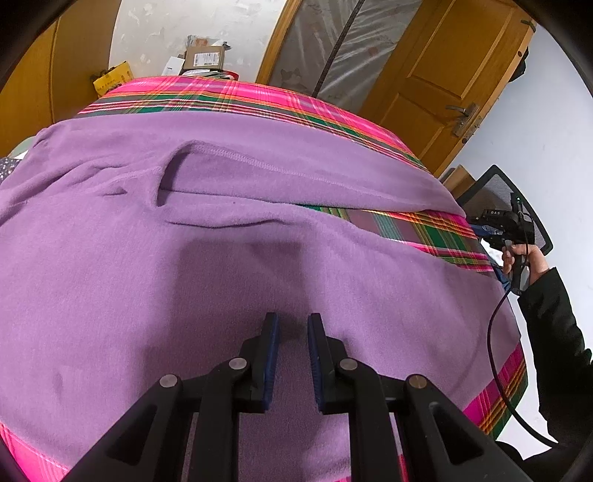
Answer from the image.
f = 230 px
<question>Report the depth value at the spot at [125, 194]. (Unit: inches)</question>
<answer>5.1 in</answer>
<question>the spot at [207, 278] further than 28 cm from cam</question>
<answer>no</answer>
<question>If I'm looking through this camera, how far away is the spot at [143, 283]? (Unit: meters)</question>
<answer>0.109 m</answer>
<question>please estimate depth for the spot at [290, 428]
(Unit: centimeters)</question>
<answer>9.5 cm</answer>
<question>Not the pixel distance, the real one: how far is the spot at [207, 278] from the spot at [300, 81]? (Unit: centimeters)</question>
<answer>167.2 cm</answer>
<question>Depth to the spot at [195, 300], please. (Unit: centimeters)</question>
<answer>11.6 cm</answer>
